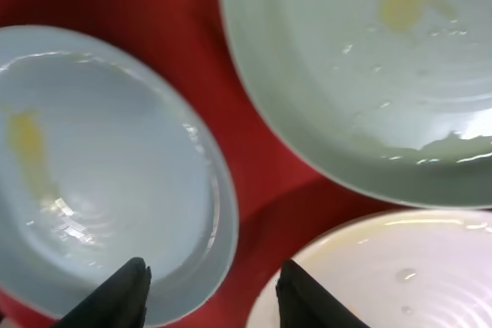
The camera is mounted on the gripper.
Horizontal alignment with the pale plate @ (74,178) requires moving which way, left or right?
Left.

Please give the horizontal and the vertical move that line up the jaws with the wet white plate @ (381,65).
Right: 73 millimeters, up: 51 millimeters.

Please estimate how far the wet white plate @ (381,65) lies ahead of the gripper tips along its pointing axis.
Approx. 69 millimeters.

What's the forward offset of the pale plate @ (74,178) from the fingertips along the tool axis?
Approx. 95 millimeters.

